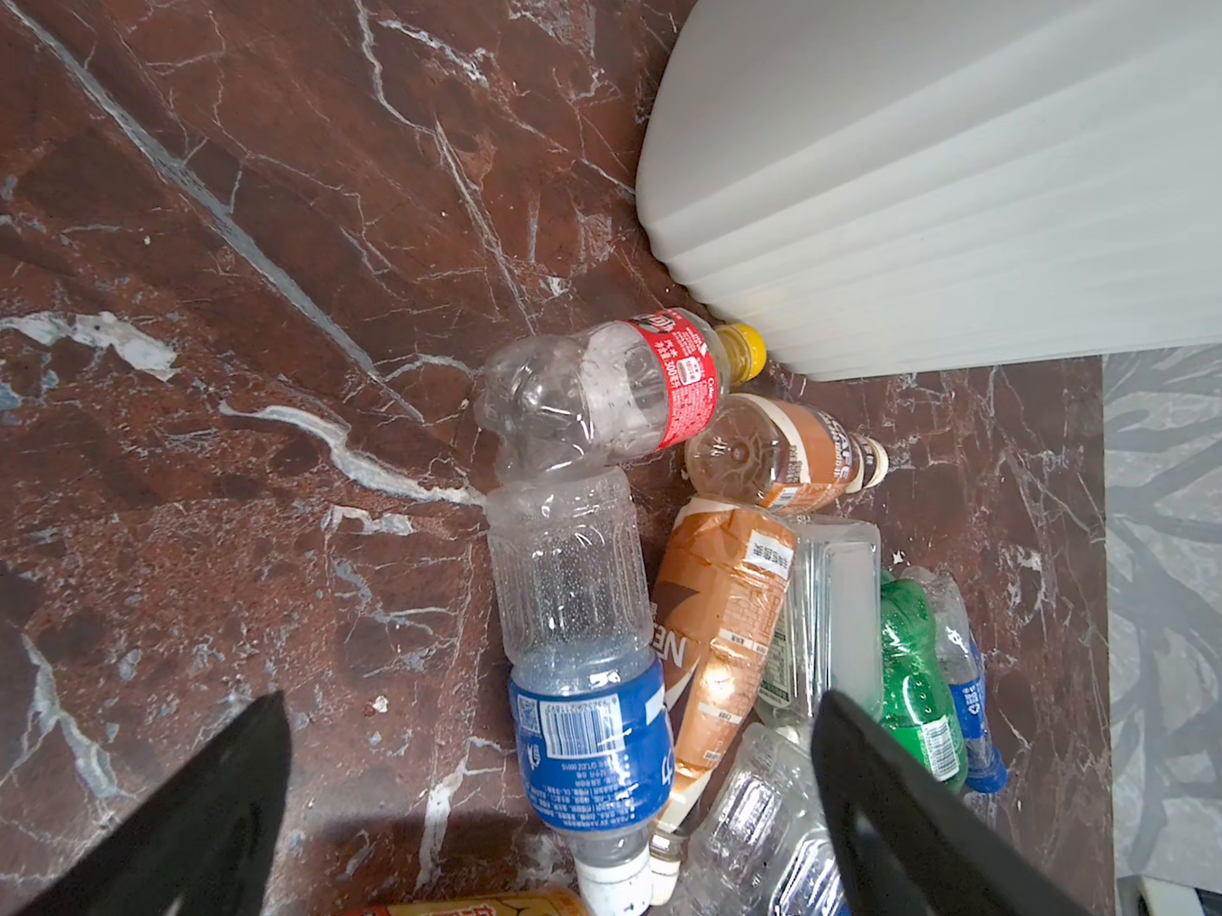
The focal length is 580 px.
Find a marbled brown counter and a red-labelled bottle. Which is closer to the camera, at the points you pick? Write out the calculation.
Marbled brown counter: pixel (83, 332), depth ≈ 19.6 cm
Red-labelled bottle: pixel (620, 394), depth ≈ 24.0 cm
Compare the depths: 19.6 < 24.0
Answer: marbled brown counter
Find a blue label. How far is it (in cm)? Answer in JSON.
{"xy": [595, 752], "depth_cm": 21.2}
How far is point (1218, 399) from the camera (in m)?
0.665
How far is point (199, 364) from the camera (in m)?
0.213
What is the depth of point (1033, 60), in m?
0.166
